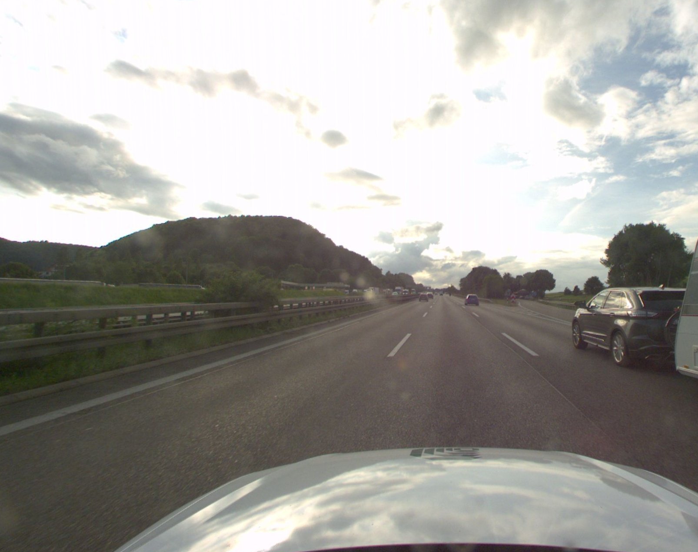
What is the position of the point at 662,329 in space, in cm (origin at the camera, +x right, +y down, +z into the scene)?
(522, 87, 609)

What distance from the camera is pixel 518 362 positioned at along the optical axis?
28.0ft

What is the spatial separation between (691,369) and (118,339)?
10.7m

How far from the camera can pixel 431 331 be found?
1677 cm

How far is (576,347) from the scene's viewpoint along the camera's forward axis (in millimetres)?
10667

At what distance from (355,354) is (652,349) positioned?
681 cm

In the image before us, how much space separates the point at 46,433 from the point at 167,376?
3.44 metres

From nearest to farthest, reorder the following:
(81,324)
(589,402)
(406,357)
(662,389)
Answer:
(589,402), (662,389), (81,324), (406,357)

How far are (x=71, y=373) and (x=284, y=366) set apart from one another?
3484mm

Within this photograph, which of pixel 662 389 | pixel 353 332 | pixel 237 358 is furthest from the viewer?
pixel 353 332

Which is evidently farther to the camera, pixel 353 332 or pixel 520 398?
pixel 353 332

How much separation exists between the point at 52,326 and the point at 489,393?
7.83m

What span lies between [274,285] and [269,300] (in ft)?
2.76

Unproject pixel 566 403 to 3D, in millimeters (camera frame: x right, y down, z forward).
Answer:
(2965, 1725, 5216)

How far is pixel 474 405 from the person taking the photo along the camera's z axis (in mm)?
5525

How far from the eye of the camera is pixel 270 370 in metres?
8.96

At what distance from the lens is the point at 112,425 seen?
5681 mm

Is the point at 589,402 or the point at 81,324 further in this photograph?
the point at 81,324

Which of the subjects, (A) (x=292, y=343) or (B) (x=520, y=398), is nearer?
(B) (x=520, y=398)

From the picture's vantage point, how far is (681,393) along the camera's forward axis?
17.5 feet

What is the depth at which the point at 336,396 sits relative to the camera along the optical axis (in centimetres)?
645

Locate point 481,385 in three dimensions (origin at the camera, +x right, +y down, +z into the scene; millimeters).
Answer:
(2189, 1767, 6557)

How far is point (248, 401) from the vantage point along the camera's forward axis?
6.57 m
